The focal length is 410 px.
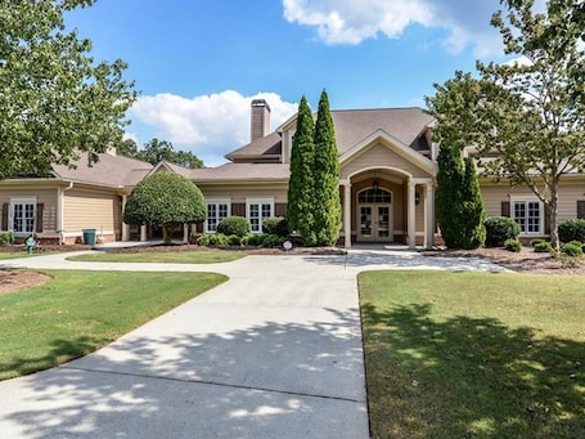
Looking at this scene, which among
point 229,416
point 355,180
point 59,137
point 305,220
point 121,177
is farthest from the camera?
point 121,177

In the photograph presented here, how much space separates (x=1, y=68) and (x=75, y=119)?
5.27ft

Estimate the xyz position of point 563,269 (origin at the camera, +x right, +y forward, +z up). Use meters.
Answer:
(8.10, 12.24, -1.49)

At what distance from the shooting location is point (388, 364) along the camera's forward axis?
4.65 m

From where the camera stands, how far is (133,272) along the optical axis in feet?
38.6

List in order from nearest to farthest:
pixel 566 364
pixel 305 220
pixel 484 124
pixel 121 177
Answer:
pixel 566 364 → pixel 484 124 → pixel 305 220 → pixel 121 177

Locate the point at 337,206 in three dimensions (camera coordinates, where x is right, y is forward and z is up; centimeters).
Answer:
(200, 1829, 58)

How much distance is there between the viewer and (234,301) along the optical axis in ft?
26.2

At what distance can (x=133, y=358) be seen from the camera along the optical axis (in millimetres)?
4939

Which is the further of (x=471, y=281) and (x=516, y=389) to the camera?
(x=471, y=281)

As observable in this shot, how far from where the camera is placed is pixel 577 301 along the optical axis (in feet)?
25.3

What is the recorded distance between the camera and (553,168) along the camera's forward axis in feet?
46.4

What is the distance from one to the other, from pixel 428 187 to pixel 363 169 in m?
3.01

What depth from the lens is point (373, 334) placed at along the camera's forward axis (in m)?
5.84

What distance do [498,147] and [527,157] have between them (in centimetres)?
104

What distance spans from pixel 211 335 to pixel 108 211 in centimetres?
2010

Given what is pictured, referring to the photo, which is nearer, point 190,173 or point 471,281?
point 471,281

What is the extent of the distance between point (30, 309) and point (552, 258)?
15.2m

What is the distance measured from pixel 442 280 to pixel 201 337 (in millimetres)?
6562

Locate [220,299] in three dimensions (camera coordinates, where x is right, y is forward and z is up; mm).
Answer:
(-1411, 8178, -1560)

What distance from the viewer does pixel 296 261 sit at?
555 inches

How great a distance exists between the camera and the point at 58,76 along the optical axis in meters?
9.24

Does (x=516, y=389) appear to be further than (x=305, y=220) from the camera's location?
No
